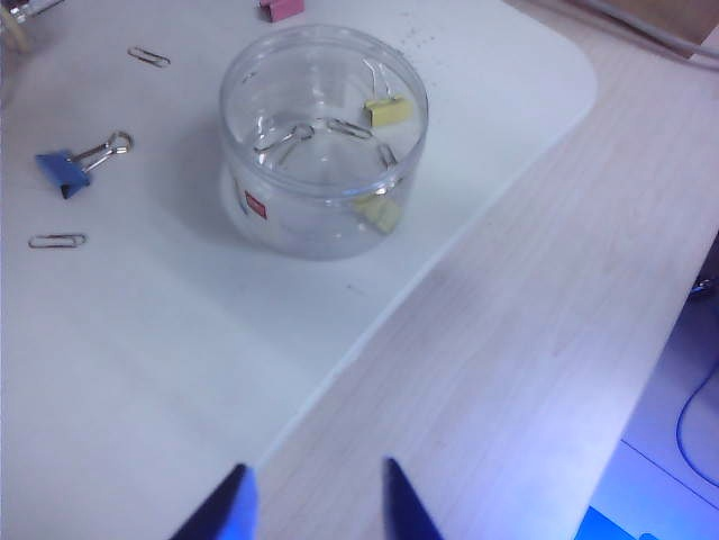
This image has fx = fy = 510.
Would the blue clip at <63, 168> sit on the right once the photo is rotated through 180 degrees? yes
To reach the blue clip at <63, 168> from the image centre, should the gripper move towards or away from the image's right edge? away from
